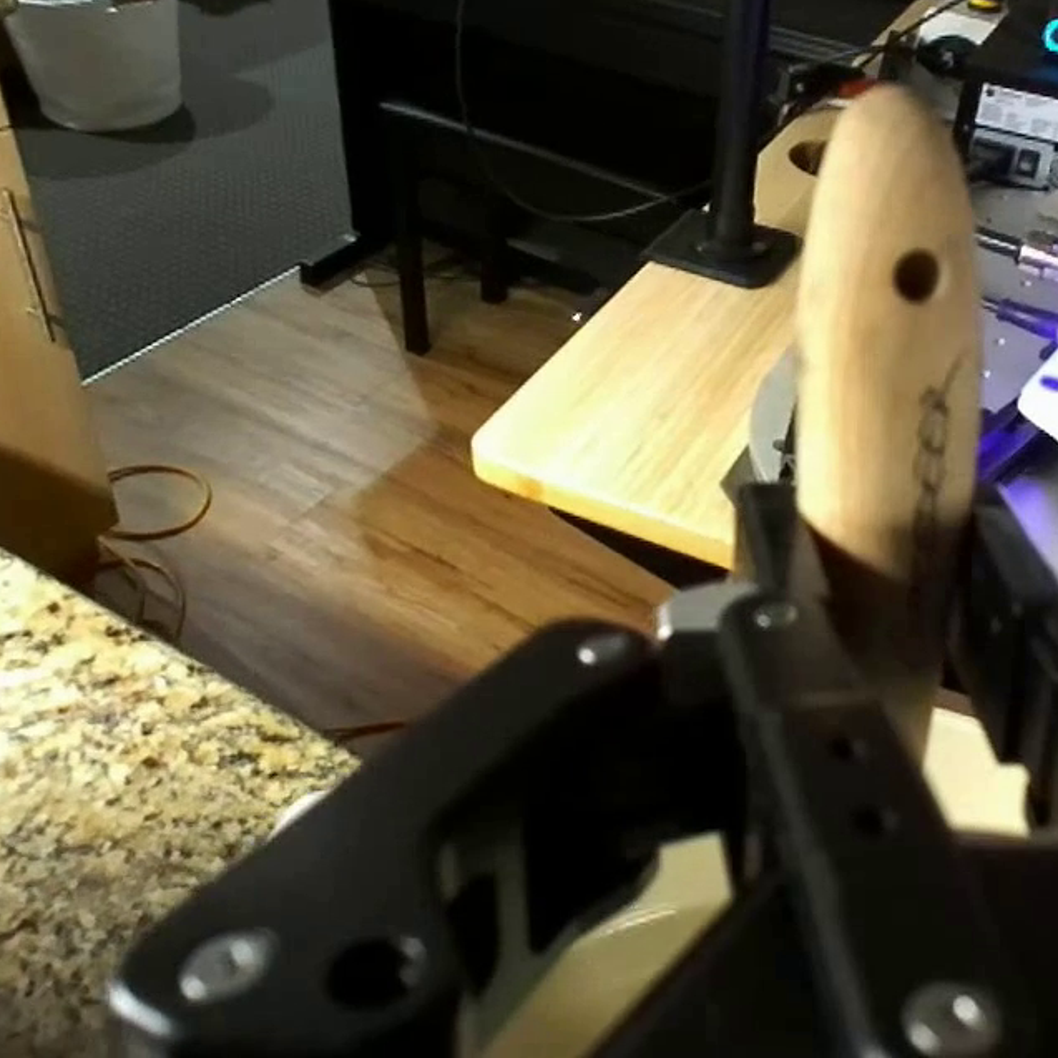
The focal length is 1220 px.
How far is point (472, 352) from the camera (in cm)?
229.4
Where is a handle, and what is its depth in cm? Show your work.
Location: (886, 321)
Edges: (796, 420), (977, 420)
Size in pixels = 977 − 796 = 181 px
Physical size ≈ 2.2 cm
Distance = focal length × physical size / size in pixels = 1220 × 2.2 / 181 = 14.8 cm
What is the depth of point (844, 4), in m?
1.650
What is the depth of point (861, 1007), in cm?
7.0
